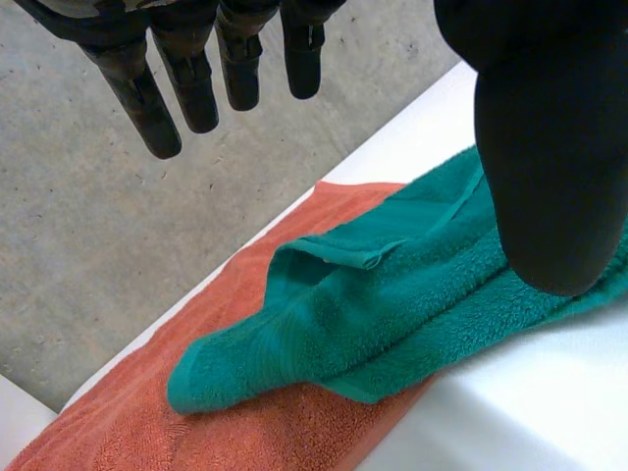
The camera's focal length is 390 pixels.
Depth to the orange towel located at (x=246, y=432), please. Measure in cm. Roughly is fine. 24 centimeters
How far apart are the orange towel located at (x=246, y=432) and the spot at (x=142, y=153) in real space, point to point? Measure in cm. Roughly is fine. 41 centimeters
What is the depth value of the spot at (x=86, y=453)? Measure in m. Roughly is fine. 0.27 meters
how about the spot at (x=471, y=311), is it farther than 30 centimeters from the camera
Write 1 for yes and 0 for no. 0
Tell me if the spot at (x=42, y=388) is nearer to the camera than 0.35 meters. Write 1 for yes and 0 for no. 0
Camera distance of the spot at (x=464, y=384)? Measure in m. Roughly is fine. 0.19 meters
